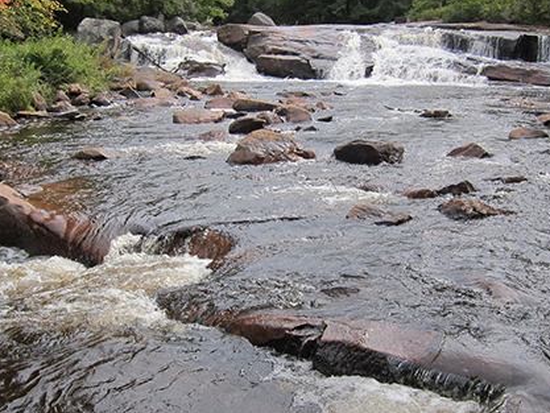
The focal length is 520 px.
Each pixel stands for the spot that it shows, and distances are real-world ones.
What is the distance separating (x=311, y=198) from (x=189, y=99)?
9.53 meters

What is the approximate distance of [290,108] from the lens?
440 inches

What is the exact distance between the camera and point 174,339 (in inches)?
131

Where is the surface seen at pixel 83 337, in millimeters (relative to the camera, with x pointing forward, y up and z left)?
(3337, -824, 1205)

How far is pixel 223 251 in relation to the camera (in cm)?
467

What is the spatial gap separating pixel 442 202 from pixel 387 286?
2.19m

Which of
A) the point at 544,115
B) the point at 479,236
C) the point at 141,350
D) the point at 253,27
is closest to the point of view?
the point at 141,350

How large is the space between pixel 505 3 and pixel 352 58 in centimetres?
1041

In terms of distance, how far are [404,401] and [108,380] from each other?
1.58 m

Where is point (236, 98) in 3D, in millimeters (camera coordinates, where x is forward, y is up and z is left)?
(13011, 2684, 944)

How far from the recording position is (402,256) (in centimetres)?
425

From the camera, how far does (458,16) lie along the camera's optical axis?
89.2 feet

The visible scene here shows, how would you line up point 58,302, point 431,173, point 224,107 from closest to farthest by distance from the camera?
point 58,302
point 431,173
point 224,107

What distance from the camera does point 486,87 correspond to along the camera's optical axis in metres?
16.2

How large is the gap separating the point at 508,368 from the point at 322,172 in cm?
453

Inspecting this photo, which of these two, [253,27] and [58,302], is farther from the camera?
[253,27]

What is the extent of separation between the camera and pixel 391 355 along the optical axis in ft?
9.45

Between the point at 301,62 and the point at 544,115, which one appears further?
the point at 301,62

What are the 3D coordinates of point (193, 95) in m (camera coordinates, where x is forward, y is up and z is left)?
(14.63, 3.09, 2.27)

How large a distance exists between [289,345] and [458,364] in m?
0.97

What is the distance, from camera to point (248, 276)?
4.09m

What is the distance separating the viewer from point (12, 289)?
4096 mm

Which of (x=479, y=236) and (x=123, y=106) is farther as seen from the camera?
(x=123, y=106)
